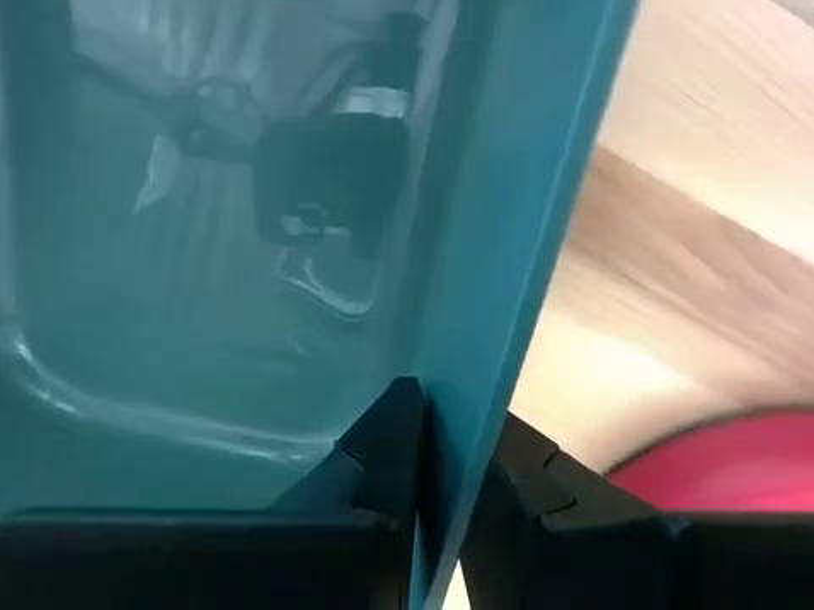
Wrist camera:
1. gripper pushed 8 centimeters where it points... still short of the teal bin near <203, 203>? (Y/N)
N
2. Could you work out how far sideways the hand has to go to line up with the teal bin near <203, 203>?
5.7 centimeters to the left
3. How much higher or lower than the tool line is the teal bin near <203, 203>, as seen by the wrist camera?
3.3 centimeters up
